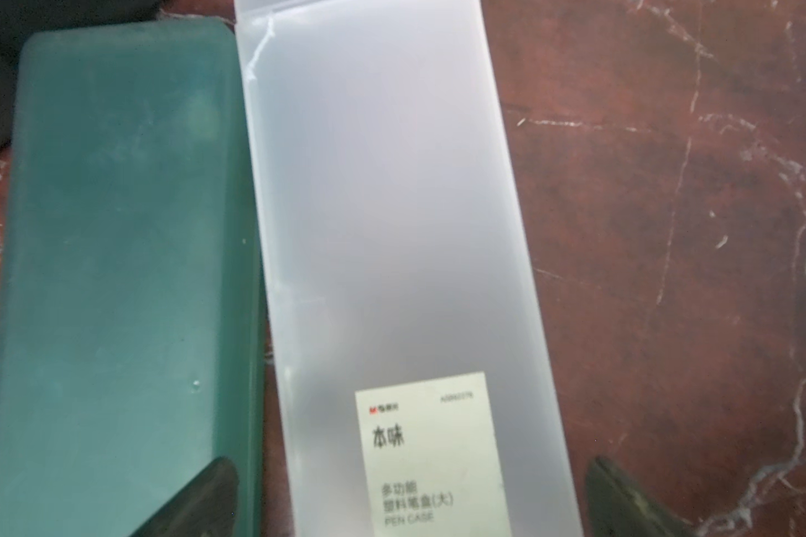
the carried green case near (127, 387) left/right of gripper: Left
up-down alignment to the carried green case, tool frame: 0.015 m up
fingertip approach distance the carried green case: 0.013 m
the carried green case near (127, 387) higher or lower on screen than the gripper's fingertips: Higher
